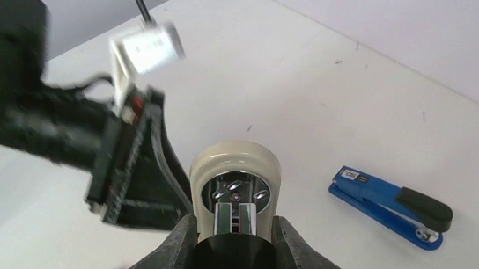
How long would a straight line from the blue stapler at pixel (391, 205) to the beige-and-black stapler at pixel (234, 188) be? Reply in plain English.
A straight line from the blue stapler at pixel (391, 205) to the beige-and-black stapler at pixel (234, 188) would be 0.364 m long.
